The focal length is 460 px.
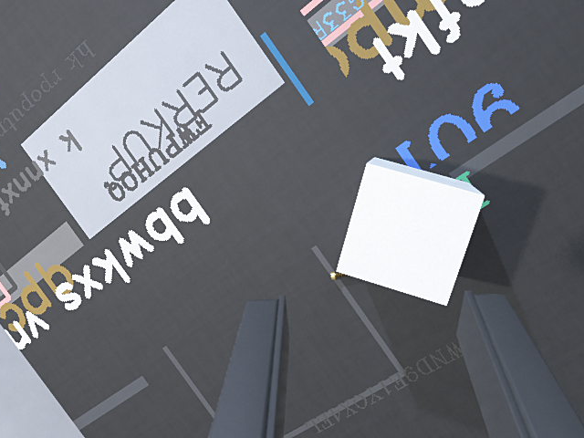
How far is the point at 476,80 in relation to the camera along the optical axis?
0.704 feet

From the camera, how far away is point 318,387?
0.263m

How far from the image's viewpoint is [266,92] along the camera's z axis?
0.240 m

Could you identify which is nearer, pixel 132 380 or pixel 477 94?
pixel 477 94

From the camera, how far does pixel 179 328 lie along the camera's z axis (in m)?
0.278

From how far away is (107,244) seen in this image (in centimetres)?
27.9

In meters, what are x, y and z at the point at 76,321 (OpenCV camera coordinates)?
(-0.134, 0.064, 0.295)

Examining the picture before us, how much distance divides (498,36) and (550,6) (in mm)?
24

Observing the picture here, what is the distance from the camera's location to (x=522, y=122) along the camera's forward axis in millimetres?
213

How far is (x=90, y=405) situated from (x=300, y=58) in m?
0.251

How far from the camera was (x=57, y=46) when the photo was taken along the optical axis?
0.264 m

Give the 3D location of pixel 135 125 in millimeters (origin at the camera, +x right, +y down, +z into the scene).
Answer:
(-87, -52, 261)

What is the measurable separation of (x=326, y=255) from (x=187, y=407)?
13.2 centimetres

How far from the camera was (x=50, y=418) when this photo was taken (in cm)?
57.6

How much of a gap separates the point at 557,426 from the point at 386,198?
0.125 meters

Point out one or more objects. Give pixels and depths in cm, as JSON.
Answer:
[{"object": "block", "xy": [410, 230], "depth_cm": 18.7}]
